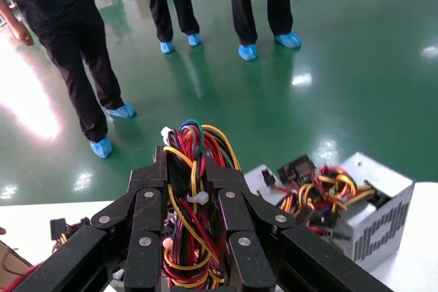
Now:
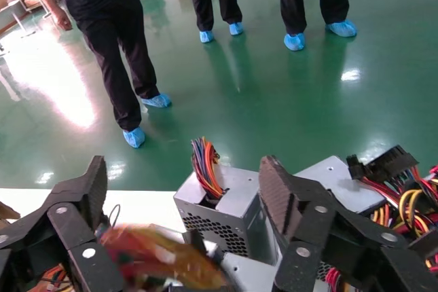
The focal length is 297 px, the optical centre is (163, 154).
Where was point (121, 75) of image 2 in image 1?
[86, 88]
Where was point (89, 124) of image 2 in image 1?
[55, 136]
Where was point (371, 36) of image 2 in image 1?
[313, 47]
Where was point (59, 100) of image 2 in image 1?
[21, 112]
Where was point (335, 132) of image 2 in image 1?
[287, 135]
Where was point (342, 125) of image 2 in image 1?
[292, 129]
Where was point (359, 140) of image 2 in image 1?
[307, 141]
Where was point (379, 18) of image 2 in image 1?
[319, 31]
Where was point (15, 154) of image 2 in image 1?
out of view
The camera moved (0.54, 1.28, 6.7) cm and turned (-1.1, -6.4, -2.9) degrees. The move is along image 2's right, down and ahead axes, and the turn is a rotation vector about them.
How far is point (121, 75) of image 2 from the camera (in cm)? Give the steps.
In image 1: (86, 88)
Lens distortion: small
Corrected for the turn = (86, 88) rotated by (1.1, 6.4, 2.9) degrees = (124, 81)
Shift in y = 81 - 75 = 6 px, too small to triangulate
Depth by eye ≈ 170.8 cm
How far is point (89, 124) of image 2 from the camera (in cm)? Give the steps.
In image 1: (55, 136)
Lens distortion: small
Corrected for the turn = (55, 136) rotated by (1.1, 6.4, 2.9) degrees = (92, 127)
Shift in x = 92 - 89 = 3 px, too small to triangulate
Depth by eye ≈ 231.8 cm
